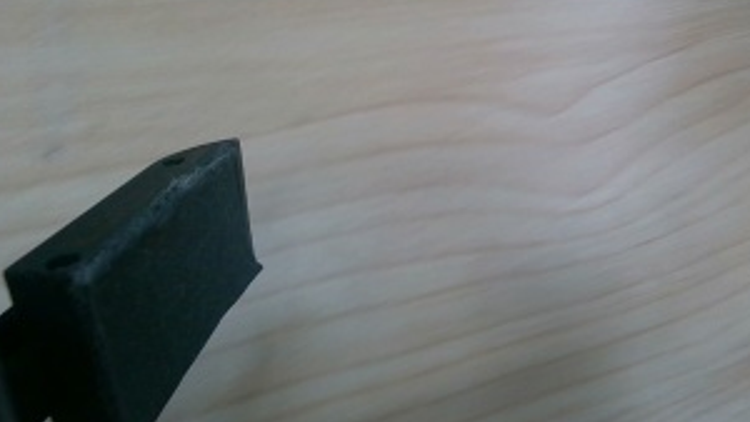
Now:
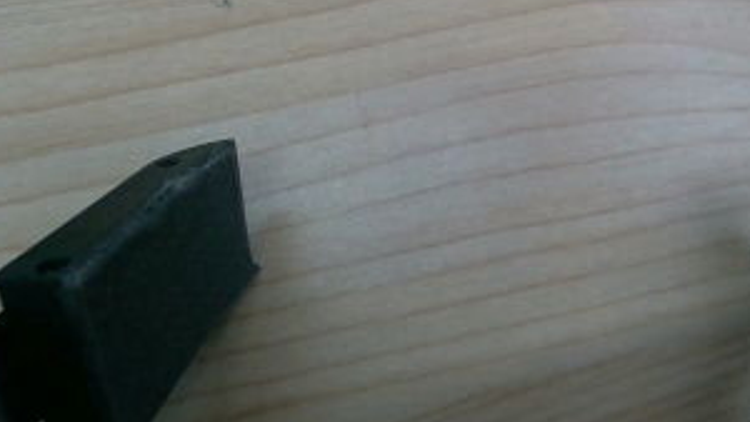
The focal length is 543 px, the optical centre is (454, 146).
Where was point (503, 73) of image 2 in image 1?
[327, 218]
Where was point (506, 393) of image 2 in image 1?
out of view
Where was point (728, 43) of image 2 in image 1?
[526, 184]
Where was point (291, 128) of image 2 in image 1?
hidden
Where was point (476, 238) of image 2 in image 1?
[291, 384]
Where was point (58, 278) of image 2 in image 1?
on the gripper
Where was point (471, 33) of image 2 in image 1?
[299, 179]
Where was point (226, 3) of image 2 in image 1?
[54, 151]
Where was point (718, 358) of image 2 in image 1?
out of view
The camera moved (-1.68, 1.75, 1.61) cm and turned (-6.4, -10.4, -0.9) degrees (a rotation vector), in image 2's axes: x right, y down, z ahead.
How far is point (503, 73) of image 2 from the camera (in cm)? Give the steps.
In image 1: (327, 218)
Lens distortion: small
Without the rotation = (327, 218) rotated by (6.4, 10.4, 0.9) degrees = (428, 155)
Disparity in y = 155 - 73 = 82 px
Pixels from centre = 155 - 146 = 9 px
Depth = (focal length · move down - pixels from centre · move ahead) / disparity = (543 · 1.75 - 9 · 1.61) / 82 = (950.25 - 14.49) / 82 = 935.76 / 82 = 11.4 cm
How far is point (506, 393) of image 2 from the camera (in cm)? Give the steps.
In image 1: out of view, so can't triangulate
Depth by eye ≈ 9.0 cm
